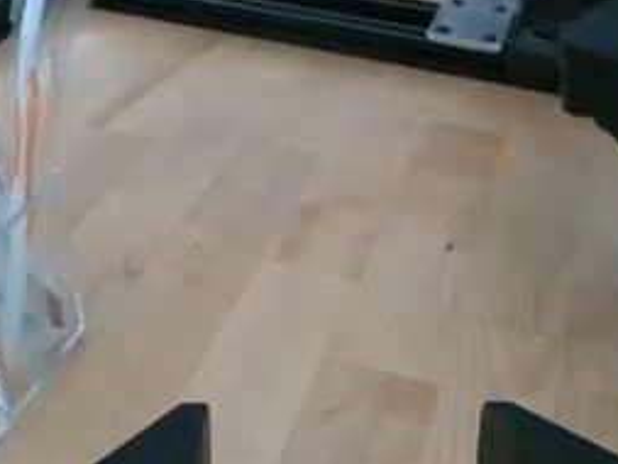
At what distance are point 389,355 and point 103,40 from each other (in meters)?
0.339

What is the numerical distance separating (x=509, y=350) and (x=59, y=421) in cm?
18.5

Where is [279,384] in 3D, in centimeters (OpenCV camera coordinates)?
(-1.2, 6.1, 31.1)

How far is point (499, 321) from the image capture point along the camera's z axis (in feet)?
1.148

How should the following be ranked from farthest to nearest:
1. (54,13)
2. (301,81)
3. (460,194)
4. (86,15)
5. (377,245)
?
(86,15) > (301,81) > (460,194) > (377,245) > (54,13)

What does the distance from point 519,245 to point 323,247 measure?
3.82 inches

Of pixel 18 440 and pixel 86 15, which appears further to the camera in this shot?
pixel 86 15

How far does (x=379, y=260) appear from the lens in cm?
38.0

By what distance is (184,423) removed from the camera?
0.096 metres

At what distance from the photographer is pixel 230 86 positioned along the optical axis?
51.1 centimetres

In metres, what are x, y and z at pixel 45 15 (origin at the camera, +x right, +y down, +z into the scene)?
(-0.087, -0.071, 0.261)

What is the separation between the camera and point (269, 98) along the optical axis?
0.499 m

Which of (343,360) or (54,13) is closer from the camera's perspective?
(54,13)

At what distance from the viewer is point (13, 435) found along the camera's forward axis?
0.281 metres

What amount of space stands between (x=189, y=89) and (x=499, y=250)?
226 millimetres

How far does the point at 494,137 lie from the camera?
481 millimetres

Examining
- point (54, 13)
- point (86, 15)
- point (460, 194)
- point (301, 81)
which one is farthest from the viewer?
point (86, 15)

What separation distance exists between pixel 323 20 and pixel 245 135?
0.451 feet

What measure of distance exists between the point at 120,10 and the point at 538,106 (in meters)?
0.305

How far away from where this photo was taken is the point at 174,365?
12.40 inches

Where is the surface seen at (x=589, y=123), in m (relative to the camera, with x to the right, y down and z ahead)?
(0.172, -0.066, 0.502)

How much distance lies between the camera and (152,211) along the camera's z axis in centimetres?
39.8

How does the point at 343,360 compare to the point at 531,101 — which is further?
the point at 531,101
